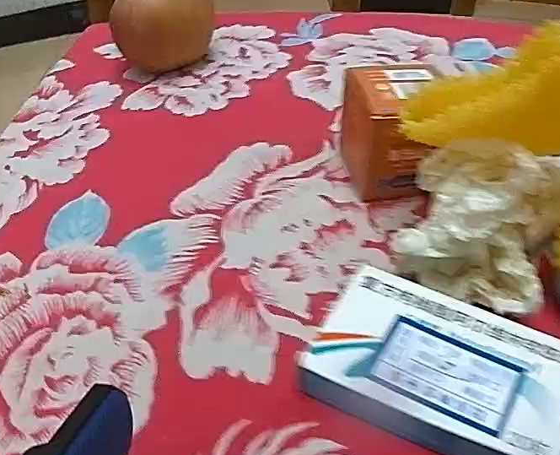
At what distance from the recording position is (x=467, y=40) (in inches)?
14.63

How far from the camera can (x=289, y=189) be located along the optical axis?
0.813 feet

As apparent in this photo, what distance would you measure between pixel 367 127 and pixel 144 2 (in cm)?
18.0

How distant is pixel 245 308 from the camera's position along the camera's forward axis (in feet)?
0.652

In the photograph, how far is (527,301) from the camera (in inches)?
6.80

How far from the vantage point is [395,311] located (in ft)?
0.562

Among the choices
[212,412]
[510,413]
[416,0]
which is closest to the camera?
[510,413]

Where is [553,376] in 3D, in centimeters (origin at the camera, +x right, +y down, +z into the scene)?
(8.8, 4.9, 14.7)

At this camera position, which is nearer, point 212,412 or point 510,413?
point 510,413

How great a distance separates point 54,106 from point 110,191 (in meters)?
0.112

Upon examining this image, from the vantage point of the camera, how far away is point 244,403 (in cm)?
17.0

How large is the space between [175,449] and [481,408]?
0.325 ft

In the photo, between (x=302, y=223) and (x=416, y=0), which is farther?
(x=416, y=0)

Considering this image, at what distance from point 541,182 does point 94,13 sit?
190.2 cm

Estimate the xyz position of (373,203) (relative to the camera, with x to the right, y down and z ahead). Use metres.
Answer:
(0.043, -0.012, 0.239)

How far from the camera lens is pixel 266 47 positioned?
36.1cm

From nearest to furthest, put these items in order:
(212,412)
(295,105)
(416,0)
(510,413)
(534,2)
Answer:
(510,413) < (212,412) < (295,105) < (416,0) < (534,2)

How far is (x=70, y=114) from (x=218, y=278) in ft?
0.576

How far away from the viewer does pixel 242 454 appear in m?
0.157

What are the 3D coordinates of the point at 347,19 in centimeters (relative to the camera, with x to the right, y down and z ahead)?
(5.1, -17.0, 39.7)

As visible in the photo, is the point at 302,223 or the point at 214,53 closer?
the point at 302,223

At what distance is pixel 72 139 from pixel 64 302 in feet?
0.402

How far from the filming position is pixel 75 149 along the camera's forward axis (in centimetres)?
28.1
